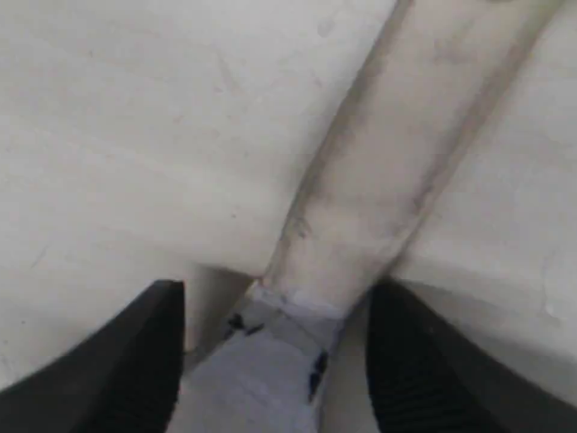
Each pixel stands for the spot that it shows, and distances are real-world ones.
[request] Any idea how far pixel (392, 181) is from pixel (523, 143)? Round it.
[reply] About 0.03 m
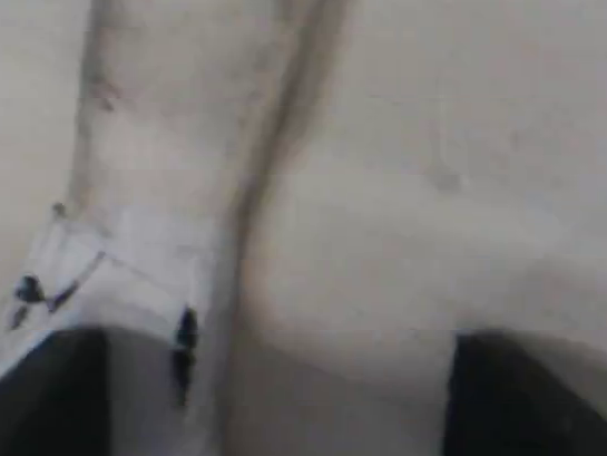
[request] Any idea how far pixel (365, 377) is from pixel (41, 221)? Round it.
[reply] About 0.05 m
